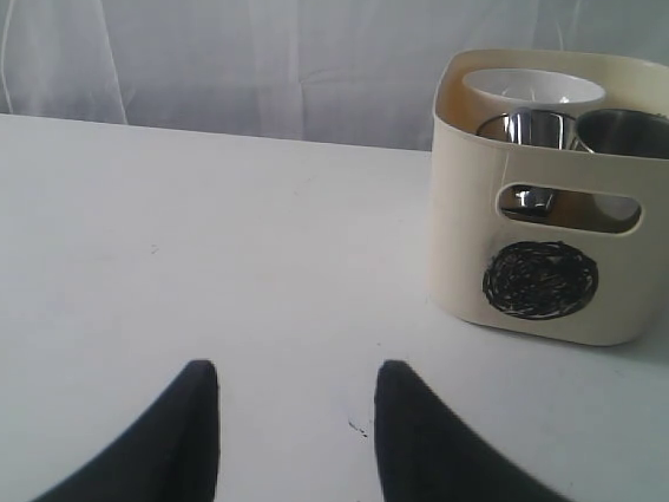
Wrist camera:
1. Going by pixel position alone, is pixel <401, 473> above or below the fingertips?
Pixel <401, 473> appears below the fingertips in the photo.
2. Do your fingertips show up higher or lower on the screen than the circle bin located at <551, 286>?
The fingertips are lower in the shot.
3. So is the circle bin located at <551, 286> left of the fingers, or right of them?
Confirmed: right.
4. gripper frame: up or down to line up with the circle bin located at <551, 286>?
You'd move down.
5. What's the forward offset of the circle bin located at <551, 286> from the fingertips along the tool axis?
The circle bin located at <551, 286>: 27.4 cm.
